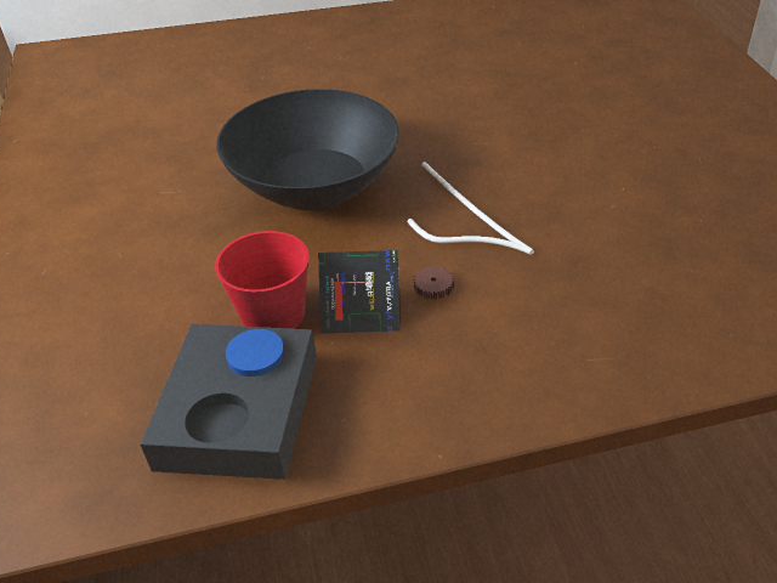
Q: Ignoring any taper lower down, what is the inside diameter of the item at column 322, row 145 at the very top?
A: About 21 cm
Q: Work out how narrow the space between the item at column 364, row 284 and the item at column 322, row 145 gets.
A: About 11 cm
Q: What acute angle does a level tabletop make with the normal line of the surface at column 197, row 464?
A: About 0 degrees
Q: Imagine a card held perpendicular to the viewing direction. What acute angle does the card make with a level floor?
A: About 47 degrees
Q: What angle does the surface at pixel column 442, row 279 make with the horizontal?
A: About 1 degree
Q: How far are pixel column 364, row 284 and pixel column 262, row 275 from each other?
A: About 11 cm
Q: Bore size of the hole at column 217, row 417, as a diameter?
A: About 5 cm
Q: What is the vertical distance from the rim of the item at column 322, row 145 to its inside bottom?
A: About 6 cm
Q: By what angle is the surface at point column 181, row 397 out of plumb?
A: About 90 degrees
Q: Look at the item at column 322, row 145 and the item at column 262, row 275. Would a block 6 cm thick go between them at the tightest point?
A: Yep
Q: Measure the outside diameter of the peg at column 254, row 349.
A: About 5 cm
